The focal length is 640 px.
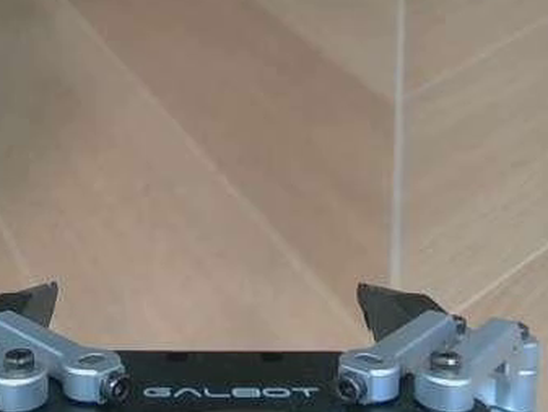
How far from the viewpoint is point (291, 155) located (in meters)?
0.440

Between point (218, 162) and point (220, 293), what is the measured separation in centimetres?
10.2

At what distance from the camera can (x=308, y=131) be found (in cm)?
45.3

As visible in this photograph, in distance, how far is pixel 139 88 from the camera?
1.582 feet

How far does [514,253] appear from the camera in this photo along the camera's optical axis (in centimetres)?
39.4

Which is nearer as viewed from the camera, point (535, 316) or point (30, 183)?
point (535, 316)

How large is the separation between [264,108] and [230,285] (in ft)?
0.491

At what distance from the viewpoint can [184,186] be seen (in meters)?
0.421

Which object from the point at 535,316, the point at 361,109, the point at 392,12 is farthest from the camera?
the point at 392,12

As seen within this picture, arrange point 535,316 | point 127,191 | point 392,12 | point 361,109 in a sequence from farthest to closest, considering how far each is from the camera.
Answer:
point 392,12
point 361,109
point 127,191
point 535,316

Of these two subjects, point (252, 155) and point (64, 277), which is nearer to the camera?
point (64, 277)

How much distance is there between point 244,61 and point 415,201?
0.177 meters

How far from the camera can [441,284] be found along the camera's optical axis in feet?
1.247

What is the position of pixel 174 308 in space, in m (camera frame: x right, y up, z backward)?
(-0.057, -0.058, -0.367)

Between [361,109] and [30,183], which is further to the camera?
[361,109]

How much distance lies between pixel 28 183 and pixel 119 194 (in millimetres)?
67

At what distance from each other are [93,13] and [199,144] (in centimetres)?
19.3

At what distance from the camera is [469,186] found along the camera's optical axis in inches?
16.69

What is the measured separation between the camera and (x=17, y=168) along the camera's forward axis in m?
0.431

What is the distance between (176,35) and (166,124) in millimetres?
107

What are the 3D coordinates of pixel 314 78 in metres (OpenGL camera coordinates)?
(0.030, 0.097, -0.488)

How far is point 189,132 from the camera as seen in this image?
0.453 metres

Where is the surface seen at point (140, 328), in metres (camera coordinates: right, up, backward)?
(-0.075, -0.069, -0.359)
